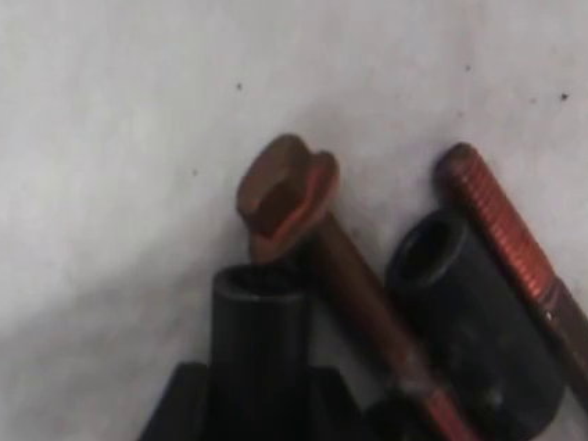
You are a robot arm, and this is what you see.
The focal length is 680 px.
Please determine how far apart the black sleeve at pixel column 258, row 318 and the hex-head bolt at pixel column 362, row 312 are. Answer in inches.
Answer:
0.9 in
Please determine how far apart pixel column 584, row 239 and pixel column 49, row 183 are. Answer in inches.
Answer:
3.9 in
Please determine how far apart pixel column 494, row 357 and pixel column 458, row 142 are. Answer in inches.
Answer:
1.5 in
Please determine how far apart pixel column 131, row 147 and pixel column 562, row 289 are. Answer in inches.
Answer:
3.1 in
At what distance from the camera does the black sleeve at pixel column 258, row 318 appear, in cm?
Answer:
9.7 cm
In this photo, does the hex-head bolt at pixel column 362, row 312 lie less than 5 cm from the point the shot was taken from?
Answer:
No
